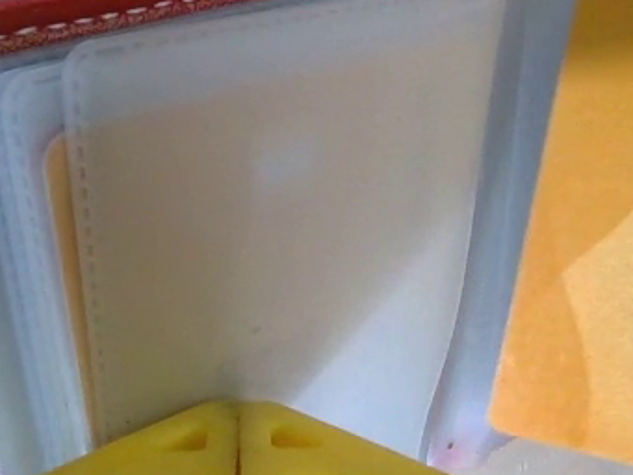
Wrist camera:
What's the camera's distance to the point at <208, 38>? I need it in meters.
0.068 m
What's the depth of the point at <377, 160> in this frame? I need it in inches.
3.6 in
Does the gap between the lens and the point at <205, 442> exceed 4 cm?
Yes
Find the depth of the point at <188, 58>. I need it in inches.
2.6 in
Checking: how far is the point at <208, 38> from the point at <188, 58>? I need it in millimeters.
3 mm
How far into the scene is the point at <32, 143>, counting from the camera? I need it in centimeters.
6.1 cm
